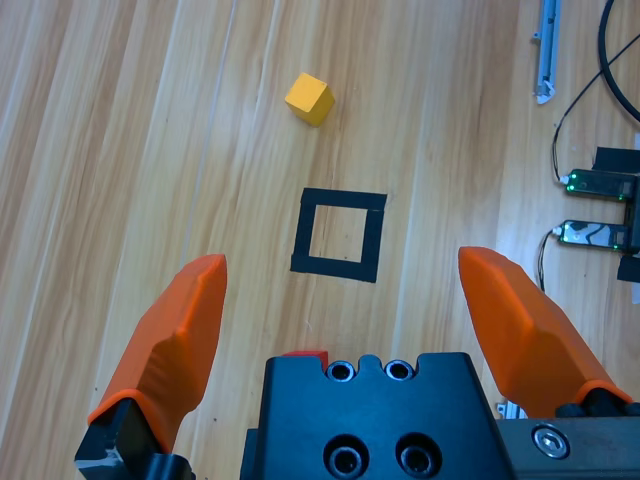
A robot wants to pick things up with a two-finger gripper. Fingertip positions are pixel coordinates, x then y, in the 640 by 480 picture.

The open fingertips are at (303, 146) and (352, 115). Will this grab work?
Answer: No

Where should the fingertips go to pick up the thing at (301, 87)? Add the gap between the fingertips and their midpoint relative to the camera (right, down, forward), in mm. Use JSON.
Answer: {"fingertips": [[289, 119], [337, 89]], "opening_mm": 69, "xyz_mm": [-7, -171, 485]}

